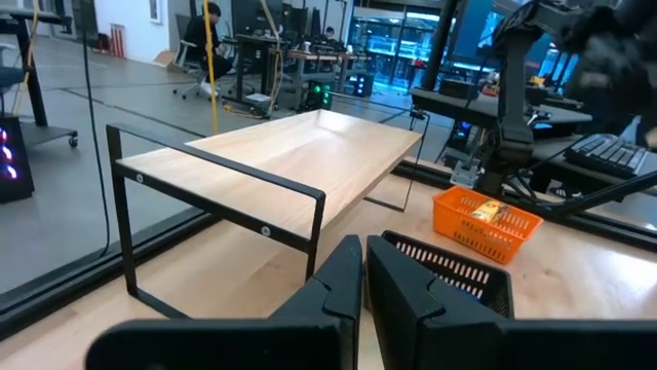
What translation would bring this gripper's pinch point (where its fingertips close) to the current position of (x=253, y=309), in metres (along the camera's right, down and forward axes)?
(-0.096, 0.115, 0.256)

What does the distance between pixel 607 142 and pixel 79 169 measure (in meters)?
2.989

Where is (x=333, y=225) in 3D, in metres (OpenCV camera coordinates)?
(0.002, 0.030, 0.268)

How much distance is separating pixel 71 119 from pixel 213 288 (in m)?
3.710

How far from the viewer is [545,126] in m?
1.085

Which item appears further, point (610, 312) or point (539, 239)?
point (539, 239)

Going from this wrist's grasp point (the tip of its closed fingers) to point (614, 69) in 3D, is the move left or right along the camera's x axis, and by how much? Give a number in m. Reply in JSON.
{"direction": "right", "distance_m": 0.327}

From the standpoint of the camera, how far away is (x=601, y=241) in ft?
2.116

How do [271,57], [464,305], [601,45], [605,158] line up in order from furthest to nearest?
1. [271,57]
2. [605,158]
3. [601,45]
4. [464,305]

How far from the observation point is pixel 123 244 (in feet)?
1.091

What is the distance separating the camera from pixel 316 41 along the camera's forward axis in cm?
404.2

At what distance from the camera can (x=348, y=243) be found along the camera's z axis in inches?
3.88

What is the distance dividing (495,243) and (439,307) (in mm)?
518

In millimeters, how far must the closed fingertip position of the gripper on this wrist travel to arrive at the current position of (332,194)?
193

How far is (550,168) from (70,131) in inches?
130.42

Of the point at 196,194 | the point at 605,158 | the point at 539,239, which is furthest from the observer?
the point at 605,158

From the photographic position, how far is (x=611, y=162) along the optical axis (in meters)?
0.830

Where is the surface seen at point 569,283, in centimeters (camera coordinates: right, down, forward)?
(36.0, 14.3, 49.7)

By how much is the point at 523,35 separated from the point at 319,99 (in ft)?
12.062

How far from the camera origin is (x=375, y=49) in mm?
4233

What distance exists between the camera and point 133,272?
0.353 metres

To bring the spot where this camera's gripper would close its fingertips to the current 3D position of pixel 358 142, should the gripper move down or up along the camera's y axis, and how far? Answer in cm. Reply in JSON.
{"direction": "up", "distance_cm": 8.4}

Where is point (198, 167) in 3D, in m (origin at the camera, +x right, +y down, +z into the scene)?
(-0.124, -0.020, 0.311)

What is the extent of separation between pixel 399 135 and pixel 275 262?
0.282 meters

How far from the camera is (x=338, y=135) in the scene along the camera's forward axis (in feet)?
1.607

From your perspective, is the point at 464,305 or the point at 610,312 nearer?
the point at 464,305

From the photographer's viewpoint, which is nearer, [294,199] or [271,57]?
[294,199]
